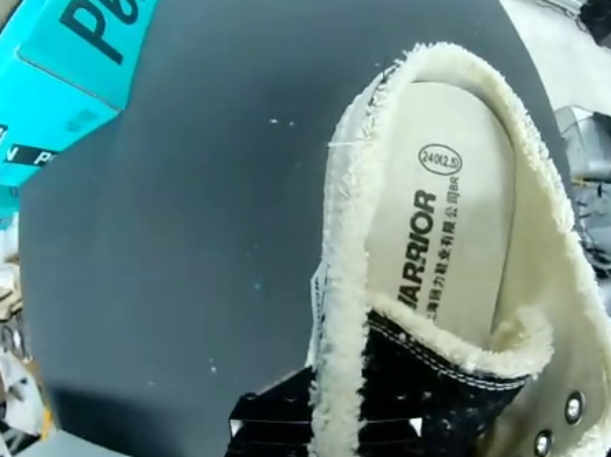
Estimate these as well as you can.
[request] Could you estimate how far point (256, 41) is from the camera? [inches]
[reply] About 8.9 in
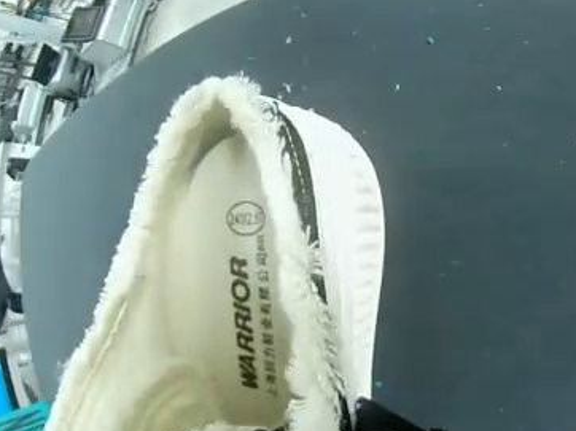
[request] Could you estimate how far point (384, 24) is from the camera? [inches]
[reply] About 6.7 in
